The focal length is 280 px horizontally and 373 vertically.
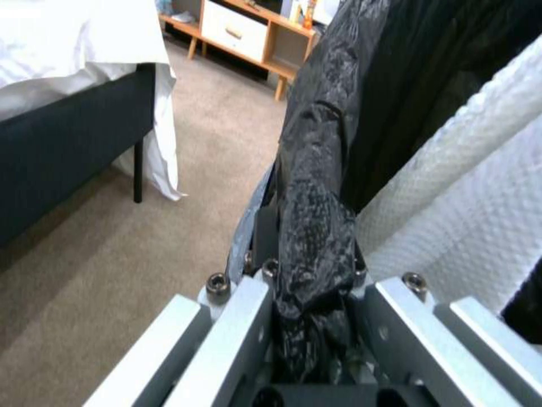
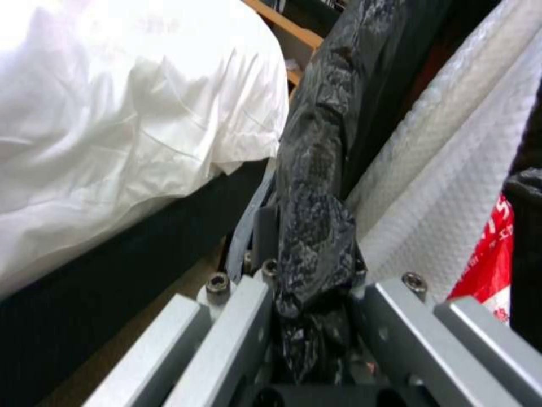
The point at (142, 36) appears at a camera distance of 12 inches.
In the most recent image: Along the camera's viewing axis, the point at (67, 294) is 13 inches out.
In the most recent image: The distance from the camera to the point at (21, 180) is 9 inches.
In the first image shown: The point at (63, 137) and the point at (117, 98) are 6 inches apart.
